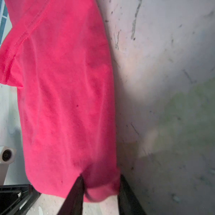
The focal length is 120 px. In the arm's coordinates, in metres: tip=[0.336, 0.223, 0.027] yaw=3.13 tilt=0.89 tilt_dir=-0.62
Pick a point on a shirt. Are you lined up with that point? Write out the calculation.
Shirt: pixel (69, 102)
Where the gripper would land if lowered vertically: (97, 180)
Error right in the image ~ -0.029 m
Error up in the image ~ 0.058 m
Image right, in the arm's axes = (cos(yaw), sin(yaw)) = (cos(3.13), sin(3.13)) = (-1.000, 0.012)
Image up, in the arm's axes = (-sin(yaw), cos(yaw)) = (-0.012, -1.000)
Move = error right * image right + error up * image up = -0.029 * (-1.000, 0.012) + 0.058 * (-0.012, -1.000) = (0.028, -0.058) m
Goal = tip + move = (0.336, 0.223) + (0.028, -0.058) = (0.364, 0.165) m
Distance to move = sqrt(0.028**2 + (-0.058)**2) = 0.064 m
Lined up (within 0.02 m)? 0.064 >= 0.02, so no
